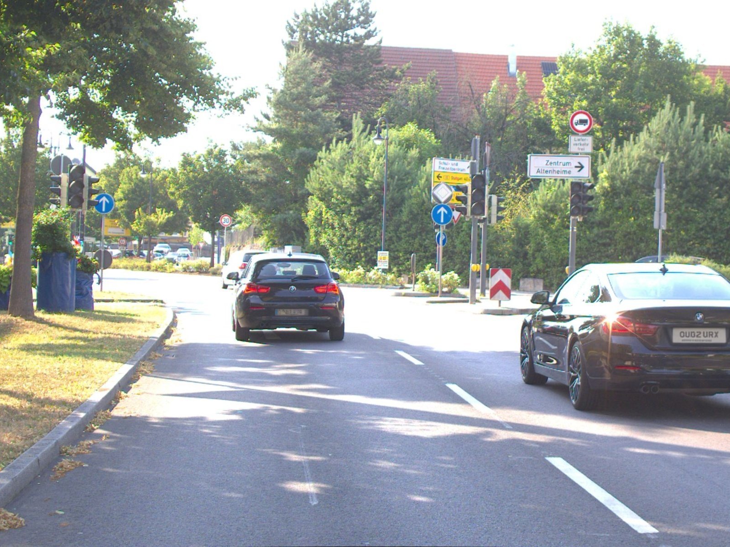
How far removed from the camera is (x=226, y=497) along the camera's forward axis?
972 cm

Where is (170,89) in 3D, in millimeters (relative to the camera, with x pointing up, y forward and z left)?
(3173, 27139, 3380)

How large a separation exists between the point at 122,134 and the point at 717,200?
109ft

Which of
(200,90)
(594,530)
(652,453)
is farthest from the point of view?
(200,90)

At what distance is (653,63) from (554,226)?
19251 millimetres

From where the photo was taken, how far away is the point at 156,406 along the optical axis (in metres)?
15.0

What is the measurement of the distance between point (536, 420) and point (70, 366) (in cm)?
643

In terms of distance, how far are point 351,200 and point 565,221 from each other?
12932 millimetres

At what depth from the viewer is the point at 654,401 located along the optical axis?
13.7 meters

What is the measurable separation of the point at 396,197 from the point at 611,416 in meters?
54.6

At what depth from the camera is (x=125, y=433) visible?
12.8 meters

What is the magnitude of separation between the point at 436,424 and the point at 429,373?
5.63 m

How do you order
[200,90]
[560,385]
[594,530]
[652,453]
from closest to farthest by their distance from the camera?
1. [594,530]
2. [652,453]
3. [560,385]
4. [200,90]

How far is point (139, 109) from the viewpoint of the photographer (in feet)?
88.3

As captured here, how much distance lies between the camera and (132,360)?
63.4 ft

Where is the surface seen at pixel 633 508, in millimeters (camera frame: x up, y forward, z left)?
(-1387, 9308, -1598)

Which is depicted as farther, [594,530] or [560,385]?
[560,385]

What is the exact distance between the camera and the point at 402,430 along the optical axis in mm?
13146

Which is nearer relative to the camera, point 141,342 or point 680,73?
point 141,342

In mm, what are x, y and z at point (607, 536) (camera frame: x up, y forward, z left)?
(-1408, 8433, -1308)

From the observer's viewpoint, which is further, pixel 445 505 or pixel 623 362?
pixel 623 362

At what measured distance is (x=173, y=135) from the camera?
29.3m

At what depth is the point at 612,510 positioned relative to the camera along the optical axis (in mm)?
9213
